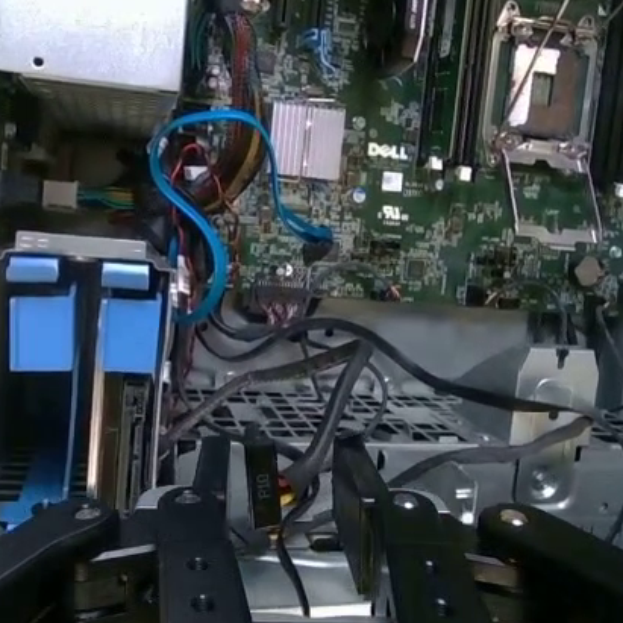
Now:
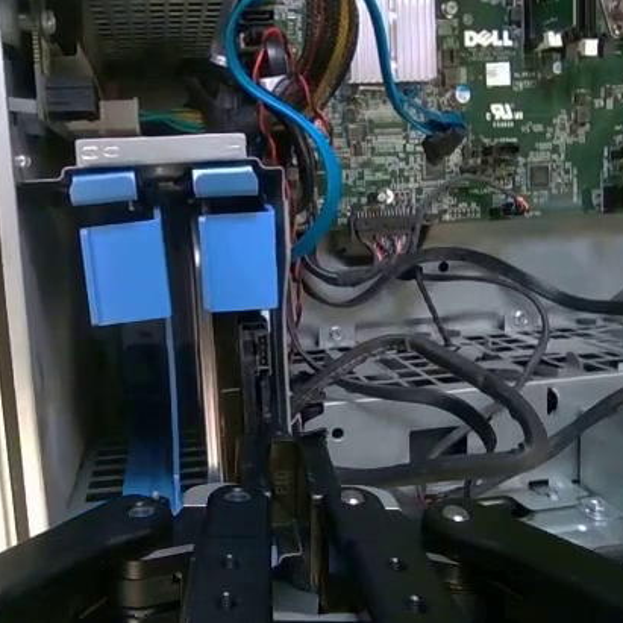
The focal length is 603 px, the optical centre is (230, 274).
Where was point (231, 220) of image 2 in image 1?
[127, 305]
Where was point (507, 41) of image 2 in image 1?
[403, 155]
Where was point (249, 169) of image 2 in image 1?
[145, 268]
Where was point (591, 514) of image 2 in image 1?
hidden
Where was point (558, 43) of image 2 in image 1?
[439, 167]
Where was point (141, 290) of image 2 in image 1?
[51, 348]
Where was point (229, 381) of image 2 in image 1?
[111, 422]
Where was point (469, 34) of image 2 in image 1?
[372, 145]
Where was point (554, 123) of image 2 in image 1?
[432, 227]
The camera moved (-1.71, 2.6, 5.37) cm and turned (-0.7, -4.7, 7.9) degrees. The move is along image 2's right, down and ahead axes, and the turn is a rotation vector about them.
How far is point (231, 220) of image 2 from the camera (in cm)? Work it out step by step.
Match in image 1: (127, 305)
Lens distortion: small
Without the rotation = (127, 305) rotated by (0.7, 4.7, -7.9) degrees = (182, 308)
Shift in y = 308 − 220 = 88 px
Pixels from centre = 308 − 274 = 34 px
Depth = (focal length × move down − pixels from centre × move ahead) ÷ shift = (603 × 2.6 − 34 × 5.37) ÷ 88 = (1567.8 − 182.58) ÷ 88 = 1385.22 ÷ 88 = 15.7 cm
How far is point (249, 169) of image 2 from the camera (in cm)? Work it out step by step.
Match in image 1: (145, 268)
Lens distortion: small
Without the rotation = (145, 268) rotated by (0.7, 4.7, -7.9) degrees = (194, 269)
Shift in y = 269 − 169 = 100 px
Pixels from centre = 269 − 274 = -5 px
Depth = (focal length × move down − pixels from centre × move ahead) ÷ shift = (603 × 2.6 − (-5) × 5.37) ÷ 100 = (1567.8 − (-26.85)) ÷ 100 = 1594.65 ÷ 100 = 15.9 cm
